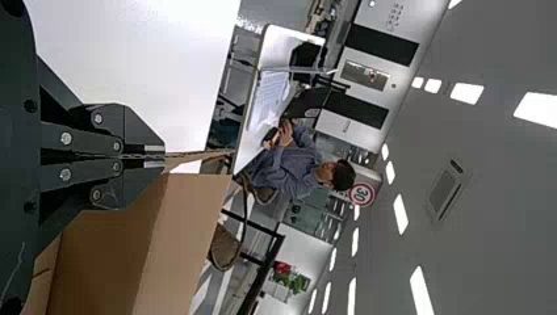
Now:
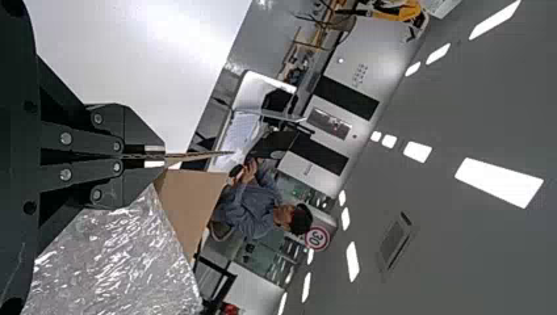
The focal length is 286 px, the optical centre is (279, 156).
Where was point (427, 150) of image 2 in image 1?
[479, 90]
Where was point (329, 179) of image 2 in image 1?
[369, 133]
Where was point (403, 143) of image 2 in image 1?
[450, 86]
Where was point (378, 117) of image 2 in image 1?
[419, 61]
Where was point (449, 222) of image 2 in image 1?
[508, 166]
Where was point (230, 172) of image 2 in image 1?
[265, 136]
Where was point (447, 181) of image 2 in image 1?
[503, 122]
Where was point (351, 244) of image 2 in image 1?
[398, 198]
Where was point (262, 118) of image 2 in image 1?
[291, 76]
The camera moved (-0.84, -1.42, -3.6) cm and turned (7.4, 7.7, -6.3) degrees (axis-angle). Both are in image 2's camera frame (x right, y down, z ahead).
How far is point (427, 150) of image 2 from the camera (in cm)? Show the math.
In image 1: (479, 90)
Lens distortion: small
With the camera's turn undone = (479, 90) rotated by (-7.4, -7.7, 6.3) degrees = (427, 150)
Parallax in x = 427 - 427 = 0 px, too small to triangulate
Depth ≈ 426.9 cm
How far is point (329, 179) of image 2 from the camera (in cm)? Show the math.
In image 1: (369, 133)
Lens distortion: small
With the camera's turn undone = (369, 133) rotated by (-7.4, -7.7, 6.3) degrees = (328, 178)
Parallax in x = 328 - 329 = -1 px, too small to triangulate
Depth ≈ 790.4 cm
